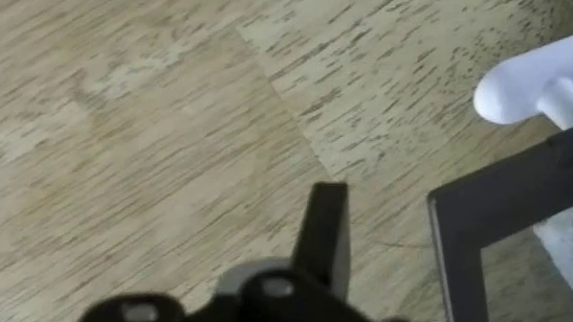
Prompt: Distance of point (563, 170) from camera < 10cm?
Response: no

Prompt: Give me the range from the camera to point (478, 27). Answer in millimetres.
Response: I'd say 254mm.

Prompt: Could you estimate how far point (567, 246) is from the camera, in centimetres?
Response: That's 26.2cm.

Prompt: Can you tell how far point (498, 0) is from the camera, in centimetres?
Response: About 25.3cm from the camera.

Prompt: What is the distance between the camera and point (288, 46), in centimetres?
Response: 23.8cm from the camera.

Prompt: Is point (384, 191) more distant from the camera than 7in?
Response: yes

